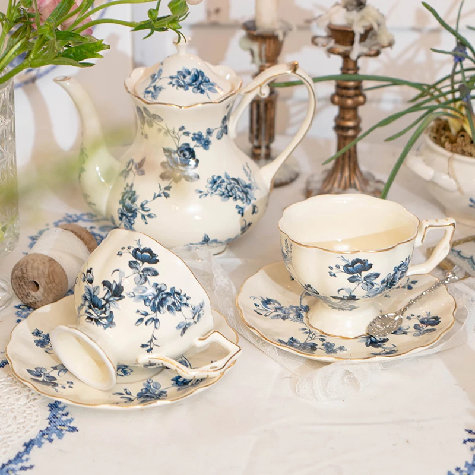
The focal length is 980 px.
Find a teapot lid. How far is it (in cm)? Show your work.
Position in the image: (185, 80)
Edge pixels: (126, 81), (240, 79)
Apparent size = sqrt((240 - 126)**2 + (81 - 79)**2) = 114 px
True size ~ 9.3 cm
Distance from the camera = focal length * true size / apparent size = 980 * 9.3 / 114 = 79.9 cm
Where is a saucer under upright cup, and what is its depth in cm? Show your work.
Position in the image: (300, 339)
Edge pixels: (240, 310), (452, 325)
Apparent size = sqrt((452 - 240)**2 + (325 - 310)**2) = 213 px
True size ~ 16.2 cm
Distance from the camera = focal length * true size / apparent size = 980 * 16.2 / 213 = 74.5 cm
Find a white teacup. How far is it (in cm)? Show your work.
Position in the image: (136, 313)
Edge pixels: (53, 331), (211, 313)
Apparent size = sqrt((211 - 53)**2 + (331 - 313)**2) = 159 px
True size ~ 11.0 cm
Distance from the camera = focal length * true size / apparent size = 980 * 11.0 / 159 = 67.8 cm
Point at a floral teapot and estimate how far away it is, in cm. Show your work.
Position in the image: (183, 152)
Edge pixels: (89, 204), (312, 83)
Apparent size = sqrt((312 - 89)**2 + (204 - 83)**2) = 254 px
True size ~ 21.2 cm
Distance from the camera = focal length * true size / apparent size = 980 * 21.2 / 254 = 81.8 cm
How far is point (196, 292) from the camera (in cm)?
68.8
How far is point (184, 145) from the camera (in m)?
0.814
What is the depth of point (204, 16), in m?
1.175
